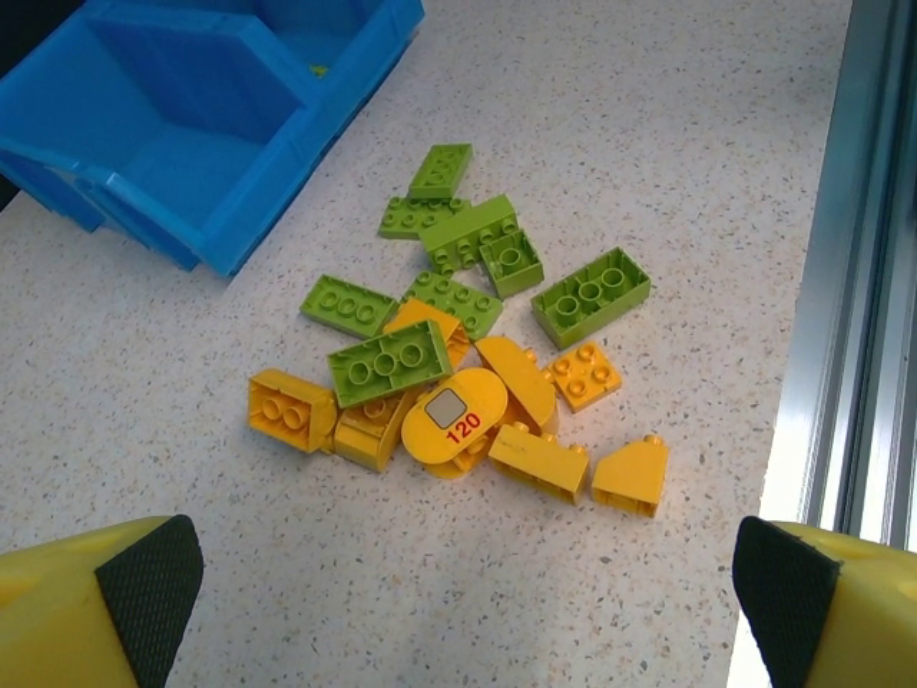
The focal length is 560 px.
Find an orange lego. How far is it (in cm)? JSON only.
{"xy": [583, 376], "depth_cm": 31.7}
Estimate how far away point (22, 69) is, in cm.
44.4
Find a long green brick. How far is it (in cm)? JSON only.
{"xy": [354, 308], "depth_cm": 37.5}
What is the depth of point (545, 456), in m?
0.278
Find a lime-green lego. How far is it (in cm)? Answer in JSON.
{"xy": [599, 293], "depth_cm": 32.7}
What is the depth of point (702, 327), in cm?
32.5
